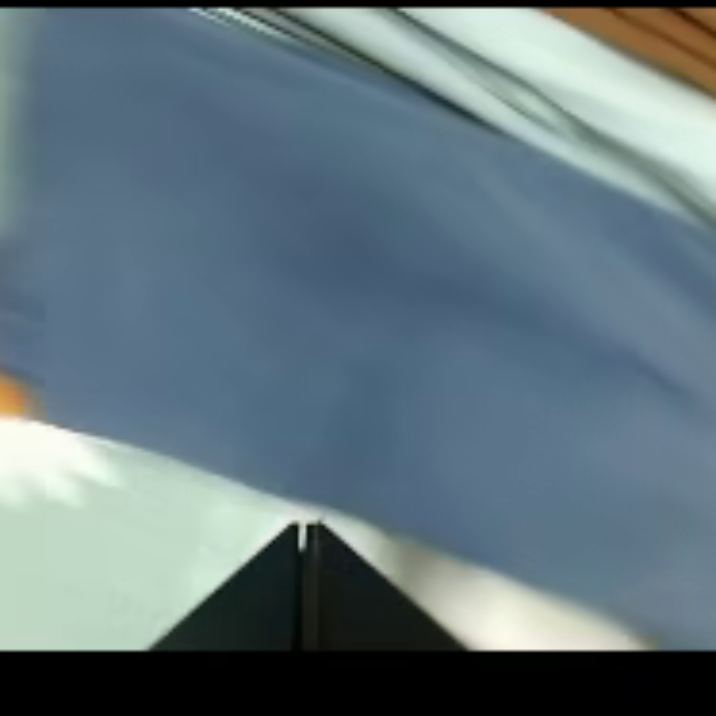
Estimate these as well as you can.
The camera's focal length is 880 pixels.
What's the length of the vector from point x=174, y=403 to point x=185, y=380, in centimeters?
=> 1.3
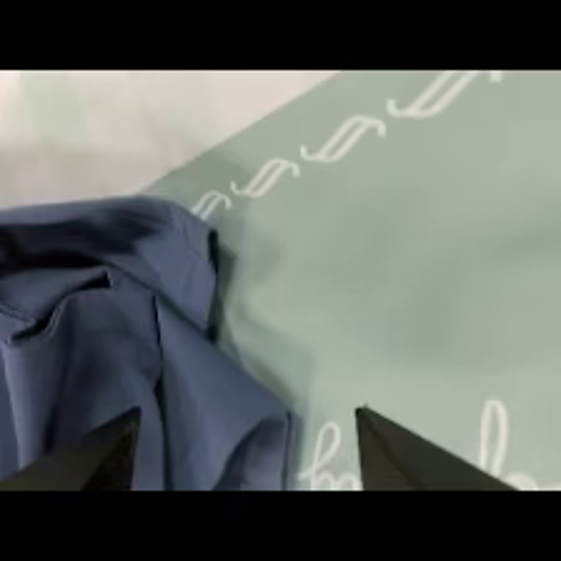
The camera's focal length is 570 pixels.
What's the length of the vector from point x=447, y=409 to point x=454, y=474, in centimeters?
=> 5.4
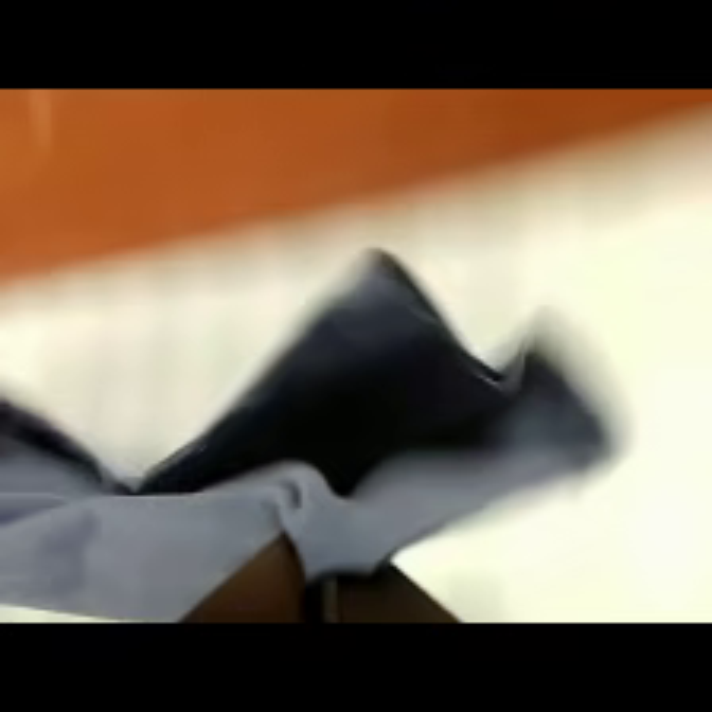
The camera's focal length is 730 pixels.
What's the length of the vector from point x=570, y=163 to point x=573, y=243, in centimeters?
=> 6.4
